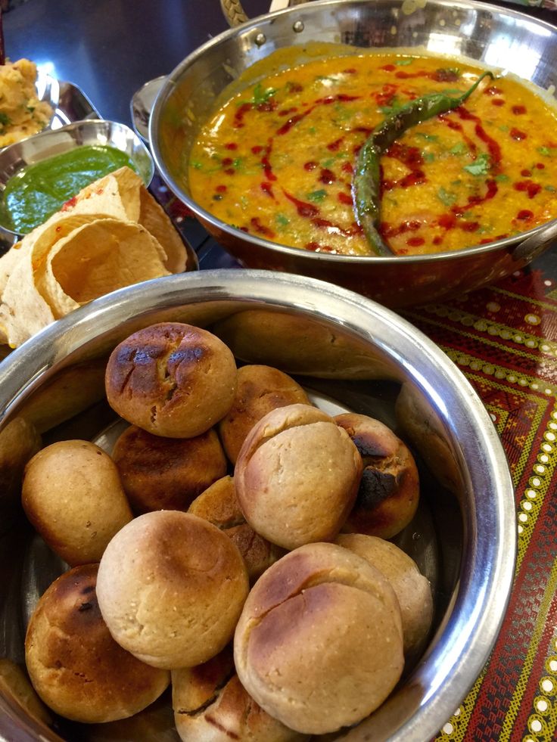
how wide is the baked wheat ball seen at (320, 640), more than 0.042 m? Yes
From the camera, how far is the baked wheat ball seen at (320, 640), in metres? 0.259
